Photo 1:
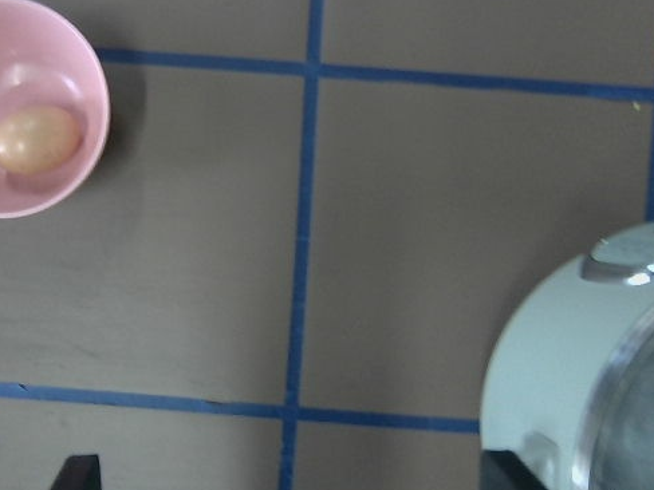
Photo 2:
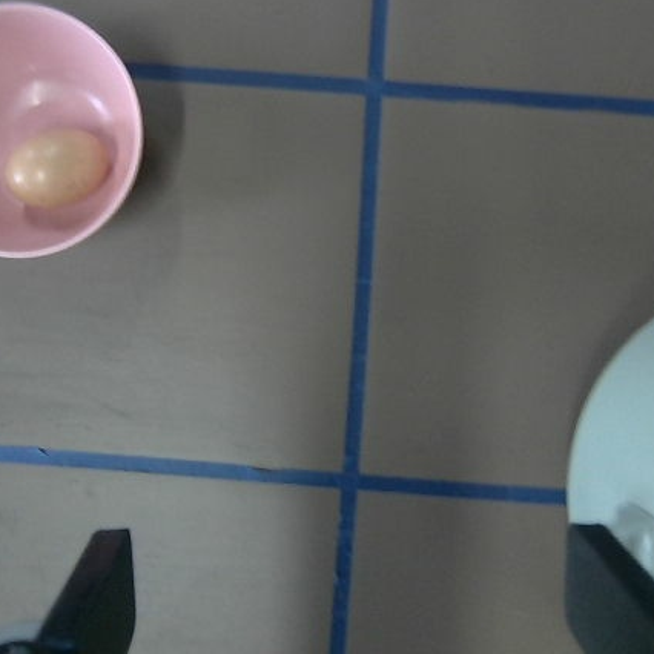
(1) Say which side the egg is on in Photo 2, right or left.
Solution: left
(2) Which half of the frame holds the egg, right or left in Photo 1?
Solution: left
